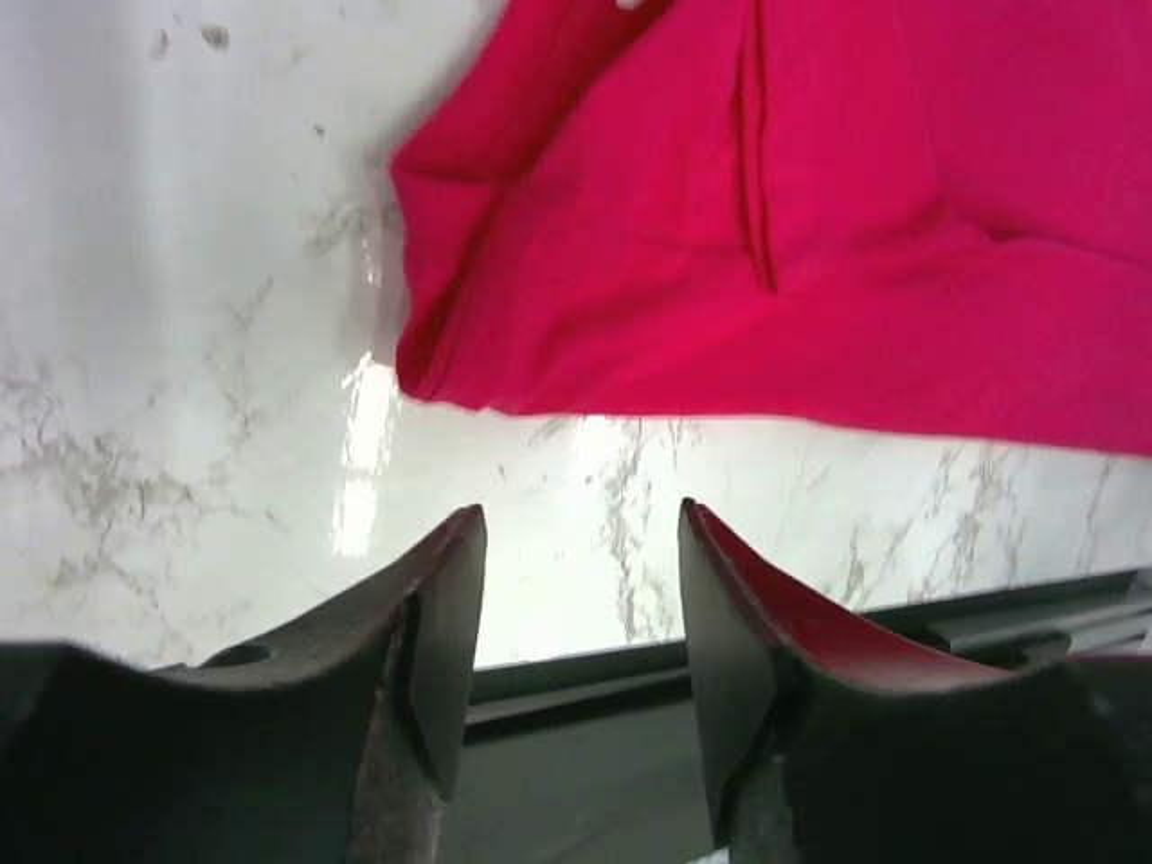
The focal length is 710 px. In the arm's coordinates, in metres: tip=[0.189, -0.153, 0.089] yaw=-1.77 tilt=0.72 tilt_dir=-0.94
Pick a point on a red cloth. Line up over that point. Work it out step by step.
Red cloth: at (866, 215)
Where the gripper would land: (442, 412)
Offset right in the image ≈ 0.167 m
Offset up in the image ≈ 0.053 m
Image right, in the arm's axes = (cos(yaw), sin(yaw)) = (cos(-1.77), sin(-1.77)) = (-0.198, -0.980)
Image up, in the arm's axes = (-sin(yaw), cos(yaw)) = (0.980, -0.198)
Move = offset right · image right + offset up · image up = 0.167 · (-0.198, -0.980) + 0.053 · (0.980, -0.198) = (0.019, -0.174) m
New position = tip + move = (0.189, -0.153) + (0.019, -0.174) = (0.208, -0.327) m
Length of the move = √(0.019² + (-0.174)²) = 0.175 m
Already lined up (within 0.02 m)? 0.175 ≥ 0.02, so no
